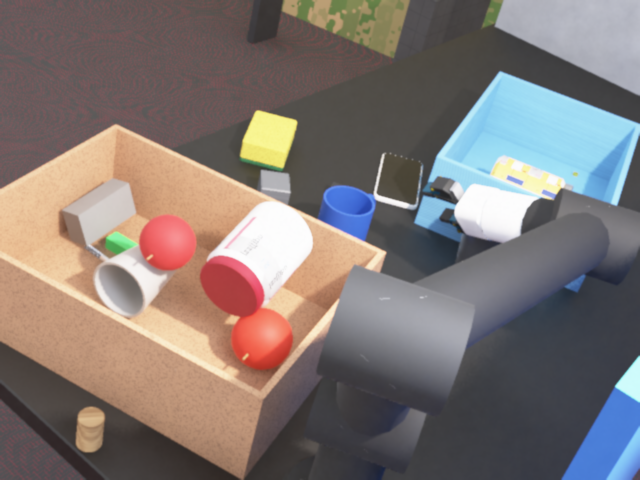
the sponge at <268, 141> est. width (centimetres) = 7.2
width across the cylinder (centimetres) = 2.4
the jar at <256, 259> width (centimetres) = 8.2
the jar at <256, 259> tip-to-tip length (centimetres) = 14.0
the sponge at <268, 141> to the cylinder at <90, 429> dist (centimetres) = 63.0
